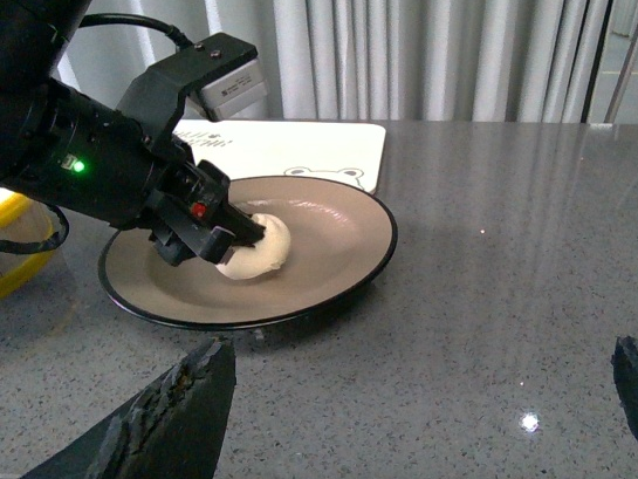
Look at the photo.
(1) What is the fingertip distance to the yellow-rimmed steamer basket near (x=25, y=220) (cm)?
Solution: 42.5 cm
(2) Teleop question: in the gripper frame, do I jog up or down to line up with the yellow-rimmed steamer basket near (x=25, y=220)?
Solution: down
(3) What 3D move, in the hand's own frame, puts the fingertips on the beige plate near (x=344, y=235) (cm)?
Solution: left: 3.5 cm, down: 12.5 cm and forward: 27.6 cm
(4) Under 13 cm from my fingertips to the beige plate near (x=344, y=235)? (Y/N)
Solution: N
